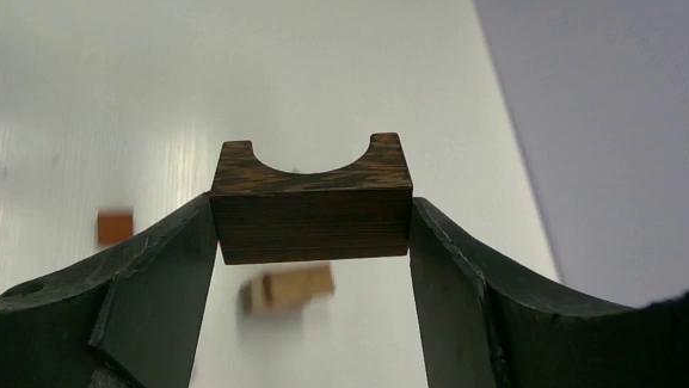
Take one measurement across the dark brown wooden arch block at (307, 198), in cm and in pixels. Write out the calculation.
Actual size ≈ 5.8 cm
Endpoints: (212, 204), (411, 193)
Size in pixels = √((411 - 212)² + (204 - 193)²) = 199 px
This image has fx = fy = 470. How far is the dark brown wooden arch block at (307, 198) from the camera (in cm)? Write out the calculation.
Distance from the camera = focal length × actual size / size in pixels = 470 × 5.8 / 199 = 13.7 cm
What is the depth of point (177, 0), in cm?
59.8
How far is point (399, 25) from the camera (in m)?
0.758
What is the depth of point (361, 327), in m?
0.501
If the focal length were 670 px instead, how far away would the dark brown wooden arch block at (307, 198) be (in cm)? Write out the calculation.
Distance from the camera = focal length × actual size / size in pixels = 670 × 5.8 / 199 = 19.5 cm
